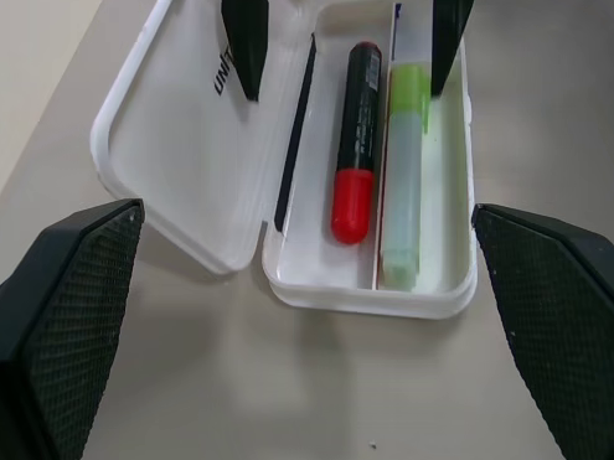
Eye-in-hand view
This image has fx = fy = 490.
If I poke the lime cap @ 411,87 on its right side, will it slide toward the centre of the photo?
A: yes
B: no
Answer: A
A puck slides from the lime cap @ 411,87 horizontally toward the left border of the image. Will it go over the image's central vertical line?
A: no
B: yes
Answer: B
